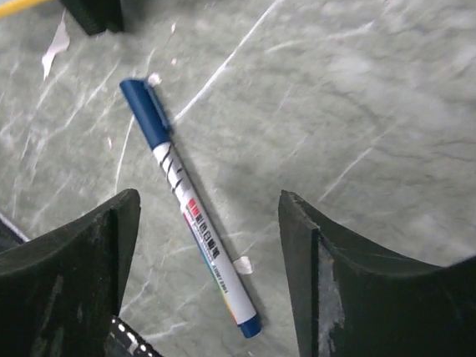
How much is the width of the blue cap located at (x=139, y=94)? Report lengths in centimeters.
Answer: 1.5 cm wide.
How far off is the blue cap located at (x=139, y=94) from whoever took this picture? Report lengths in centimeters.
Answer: 18.9 cm or so.
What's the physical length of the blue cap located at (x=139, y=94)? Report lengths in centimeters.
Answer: 3.8 cm end to end.
